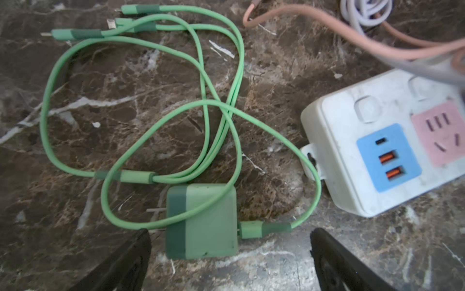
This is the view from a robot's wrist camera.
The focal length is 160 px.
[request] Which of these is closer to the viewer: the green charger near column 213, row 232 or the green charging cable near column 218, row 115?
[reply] The green charger.
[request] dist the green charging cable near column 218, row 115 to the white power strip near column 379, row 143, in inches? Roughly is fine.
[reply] 5 inches.
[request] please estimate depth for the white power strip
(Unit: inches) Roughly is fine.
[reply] 4 inches.
